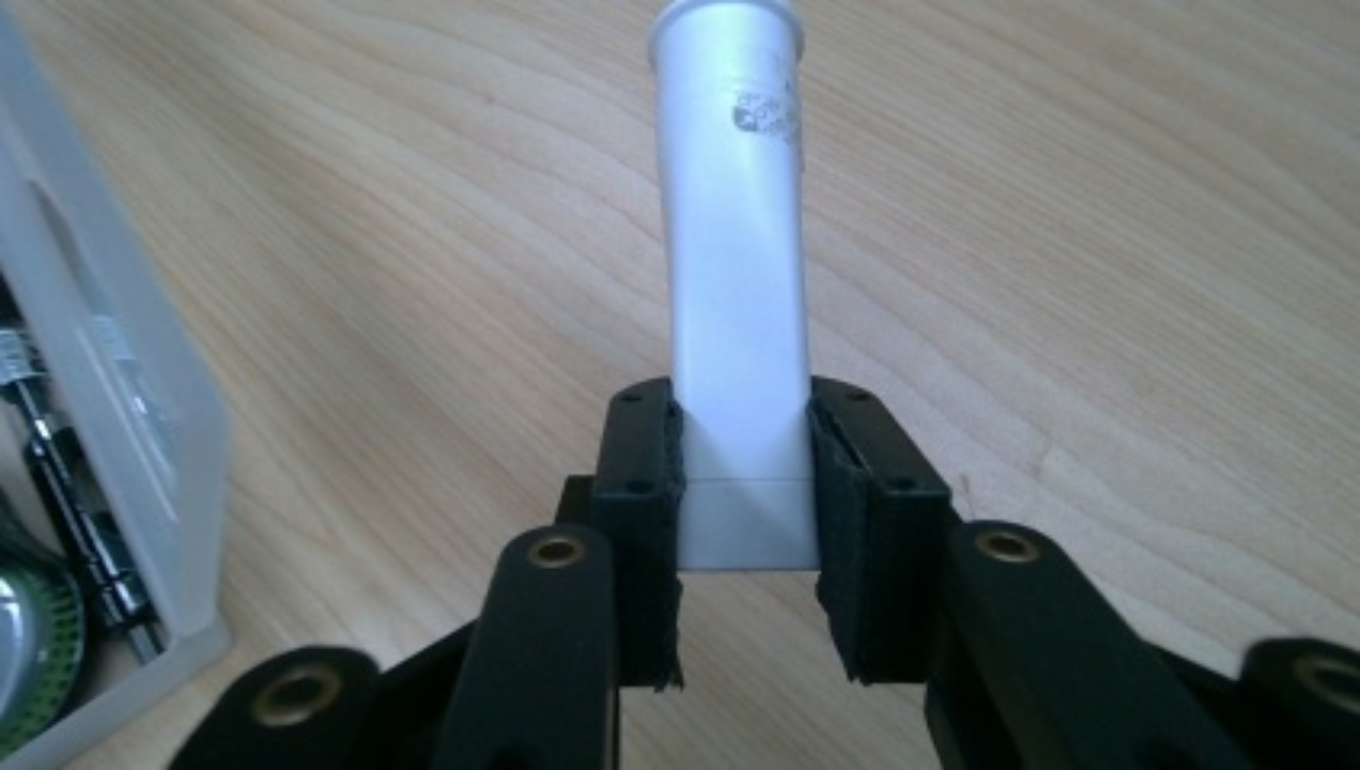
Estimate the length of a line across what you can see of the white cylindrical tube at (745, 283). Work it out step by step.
Actual size ≈ 1.9 cm
Opposite edges: (672, 286), (800, 282)
Size in the image = √((800 − 672)² + (286 − 282)²) = 128 px
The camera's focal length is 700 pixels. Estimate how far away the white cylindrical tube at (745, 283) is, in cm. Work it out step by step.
Depth = focal length × actual size ÷ size in the image = 700 × 1.9 ÷ 128 = 10.4 cm
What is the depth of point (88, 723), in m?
0.144
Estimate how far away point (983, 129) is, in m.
0.197
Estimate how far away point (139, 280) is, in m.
0.181
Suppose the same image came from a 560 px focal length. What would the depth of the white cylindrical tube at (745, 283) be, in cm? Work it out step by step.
Depth = focal length × actual size ÷ size in the image = 560 × 1.9 ÷ 128 = 8.3 cm
